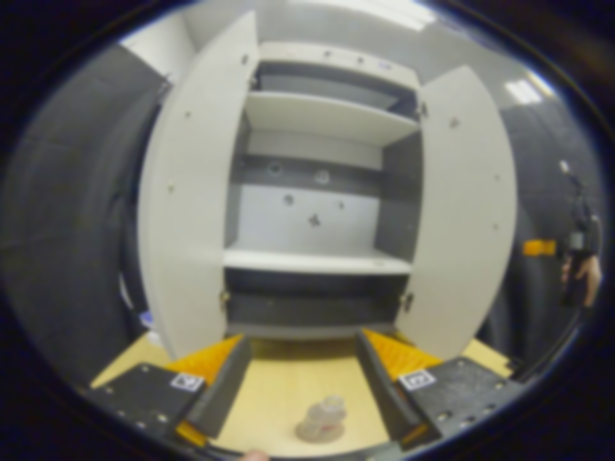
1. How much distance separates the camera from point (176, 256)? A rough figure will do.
About 22 cm.
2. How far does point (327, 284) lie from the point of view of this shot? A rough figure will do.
About 75 cm.
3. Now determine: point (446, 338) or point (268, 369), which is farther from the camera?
Point (268, 369).
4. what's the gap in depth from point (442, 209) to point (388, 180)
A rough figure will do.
About 28 cm.
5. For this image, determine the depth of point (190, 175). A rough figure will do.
About 23 cm.
